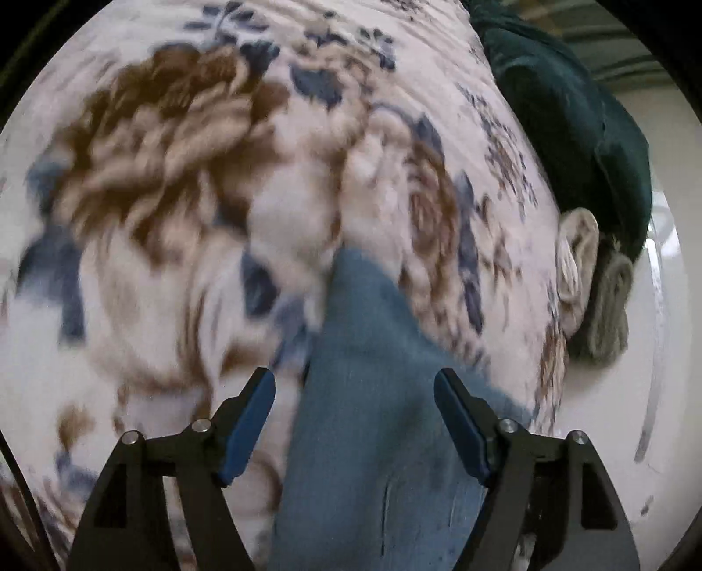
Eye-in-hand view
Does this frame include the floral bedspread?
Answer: yes
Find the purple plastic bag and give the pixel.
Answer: not in this picture
